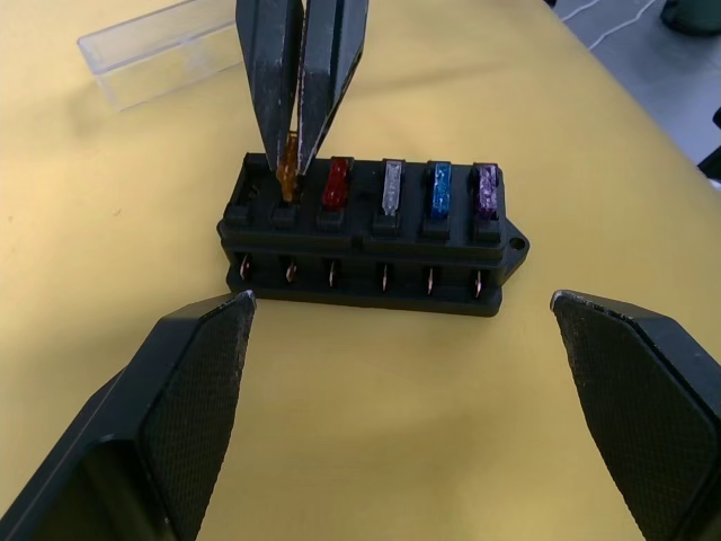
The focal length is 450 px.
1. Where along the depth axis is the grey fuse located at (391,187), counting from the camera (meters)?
0.145m
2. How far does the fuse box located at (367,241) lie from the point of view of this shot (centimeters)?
14.1cm
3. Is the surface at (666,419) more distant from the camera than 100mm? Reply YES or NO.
NO
